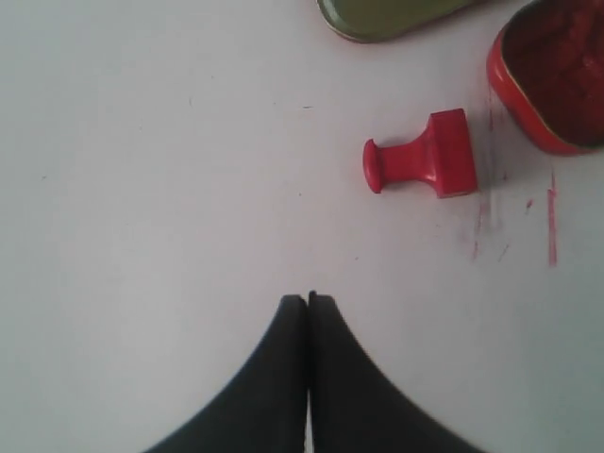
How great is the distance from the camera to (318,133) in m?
0.25

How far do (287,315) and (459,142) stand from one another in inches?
6.33

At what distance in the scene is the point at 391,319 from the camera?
0.24 m

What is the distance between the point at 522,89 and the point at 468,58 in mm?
41

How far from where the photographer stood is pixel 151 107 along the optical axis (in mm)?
258

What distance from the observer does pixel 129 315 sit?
0.791ft

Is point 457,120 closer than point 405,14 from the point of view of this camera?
Yes

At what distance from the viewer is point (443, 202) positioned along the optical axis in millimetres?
247

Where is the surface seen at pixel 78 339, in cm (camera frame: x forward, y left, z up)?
(24.0, 11.3, -6.9)

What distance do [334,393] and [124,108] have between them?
0.23 m

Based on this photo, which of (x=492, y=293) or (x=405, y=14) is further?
(x=405, y=14)

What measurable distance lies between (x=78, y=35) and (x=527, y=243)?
27.0 cm

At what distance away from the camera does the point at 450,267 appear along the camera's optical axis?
242 mm

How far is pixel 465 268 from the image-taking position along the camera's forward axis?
0.794 ft

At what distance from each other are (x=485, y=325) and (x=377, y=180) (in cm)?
9.1

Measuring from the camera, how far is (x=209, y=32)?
26.4 centimetres

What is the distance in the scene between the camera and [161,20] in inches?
10.47

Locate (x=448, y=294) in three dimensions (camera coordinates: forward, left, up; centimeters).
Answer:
(24.0, -7.6, -4.6)

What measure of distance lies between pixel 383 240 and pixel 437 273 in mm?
32

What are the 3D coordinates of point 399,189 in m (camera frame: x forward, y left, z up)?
(0.249, -0.053, 0.009)
